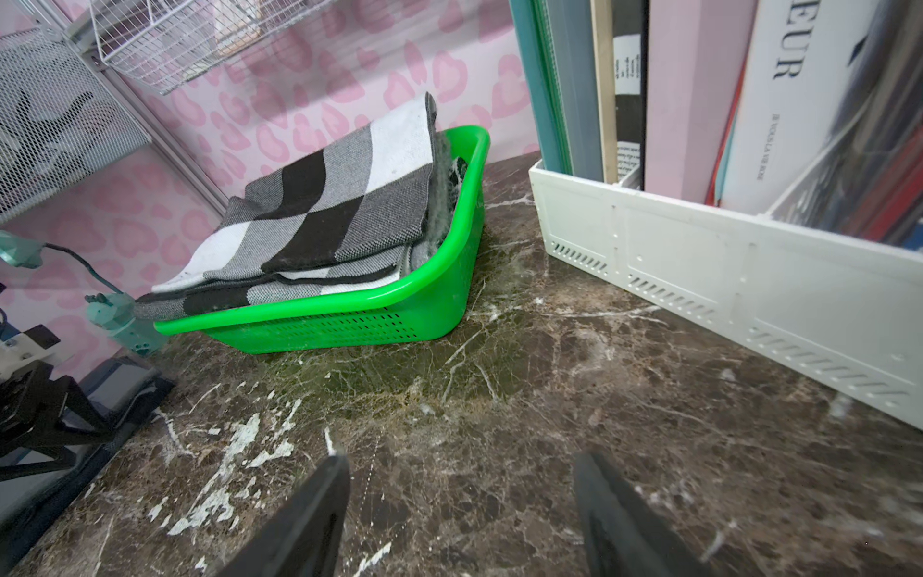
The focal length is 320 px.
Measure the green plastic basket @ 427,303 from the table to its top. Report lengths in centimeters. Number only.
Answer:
9.8
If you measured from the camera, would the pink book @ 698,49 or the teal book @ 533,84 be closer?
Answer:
pink book
